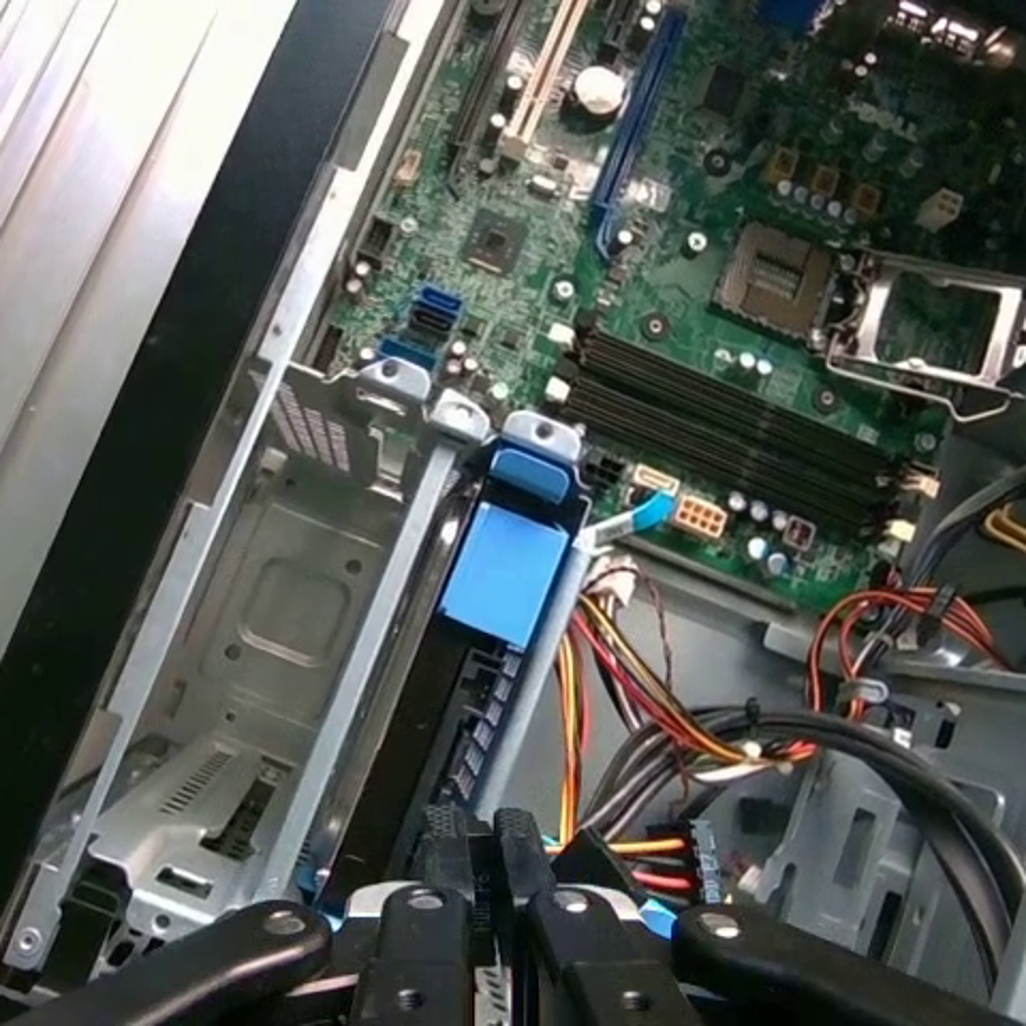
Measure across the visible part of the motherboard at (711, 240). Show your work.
Real size ≈ 25.2 cm
Endpoints: (418, 109), (1004, 371)
Size in pixels = √((1004 - 418)² + (371 - 109)²) = 642 px
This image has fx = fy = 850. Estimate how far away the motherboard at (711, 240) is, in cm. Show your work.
Depth = focal length × real size / size in pixels = 850 × 25.2 / 642 = 33.4 cm
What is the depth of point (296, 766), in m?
0.323
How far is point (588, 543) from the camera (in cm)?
19.9
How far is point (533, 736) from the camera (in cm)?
33.7
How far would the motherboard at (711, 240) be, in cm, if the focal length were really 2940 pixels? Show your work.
Depth = focal length × real size / size in pixels = 2940 × 25.2 / 642 = 115.4 cm
